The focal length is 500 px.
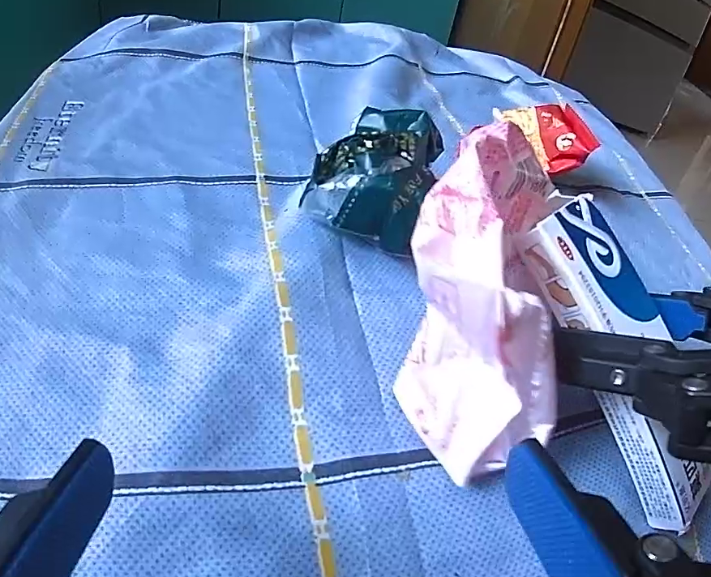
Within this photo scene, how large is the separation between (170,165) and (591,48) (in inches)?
74.16

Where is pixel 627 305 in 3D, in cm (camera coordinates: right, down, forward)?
(10.0, 0.5, 16.3)

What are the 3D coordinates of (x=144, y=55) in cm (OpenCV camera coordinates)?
(-16.1, -18.6, 33.7)

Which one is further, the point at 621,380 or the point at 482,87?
the point at 482,87

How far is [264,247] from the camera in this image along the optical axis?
0.23 meters

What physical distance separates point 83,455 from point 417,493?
0.11 m

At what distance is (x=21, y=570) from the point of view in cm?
5.9

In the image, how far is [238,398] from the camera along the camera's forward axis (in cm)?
16.9

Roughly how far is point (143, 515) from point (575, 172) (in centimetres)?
35.9

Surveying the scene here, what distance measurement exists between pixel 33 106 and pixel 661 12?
6.957 ft

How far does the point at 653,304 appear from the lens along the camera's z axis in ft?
0.56

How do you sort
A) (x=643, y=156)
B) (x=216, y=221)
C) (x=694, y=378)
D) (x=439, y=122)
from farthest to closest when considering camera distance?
(x=643, y=156)
(x=439, y=122)
(x=216, y=221)
(x=694, y=378)

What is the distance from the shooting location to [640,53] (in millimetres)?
1619

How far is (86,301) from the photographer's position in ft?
0.60

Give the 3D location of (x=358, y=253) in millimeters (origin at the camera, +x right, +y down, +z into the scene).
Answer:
(2, -17, 235)

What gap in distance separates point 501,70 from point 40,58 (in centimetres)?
113.0

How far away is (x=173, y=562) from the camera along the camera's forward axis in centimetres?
12.6

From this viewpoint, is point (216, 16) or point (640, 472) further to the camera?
point (216, 16)

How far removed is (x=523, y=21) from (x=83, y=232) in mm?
1448

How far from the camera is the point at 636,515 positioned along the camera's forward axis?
0.545ft

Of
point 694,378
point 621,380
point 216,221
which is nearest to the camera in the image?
point 694,378

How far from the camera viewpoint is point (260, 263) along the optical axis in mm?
217

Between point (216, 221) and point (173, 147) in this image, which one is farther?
point (173, 147)
